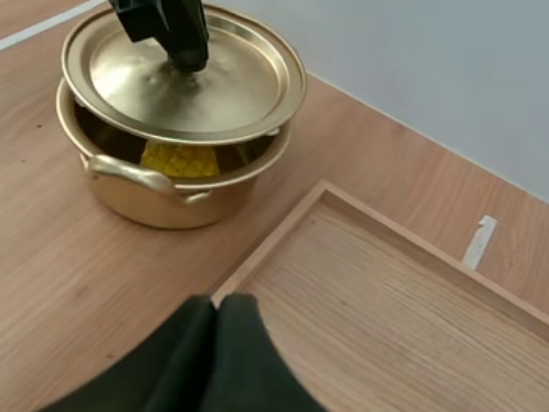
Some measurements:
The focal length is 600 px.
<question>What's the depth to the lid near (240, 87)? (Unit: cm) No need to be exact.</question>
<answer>41 cm.</answer>
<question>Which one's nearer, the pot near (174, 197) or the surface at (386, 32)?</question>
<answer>The pot near (174, 197).</answer>
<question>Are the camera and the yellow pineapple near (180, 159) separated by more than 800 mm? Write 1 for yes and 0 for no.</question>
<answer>0</answer>
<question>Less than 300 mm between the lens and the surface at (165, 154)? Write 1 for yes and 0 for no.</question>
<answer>0</answer>
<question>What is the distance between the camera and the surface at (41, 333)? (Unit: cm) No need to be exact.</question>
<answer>36 cm.</answer>
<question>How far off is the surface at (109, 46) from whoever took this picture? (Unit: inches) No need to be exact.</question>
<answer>16 in.</answer>
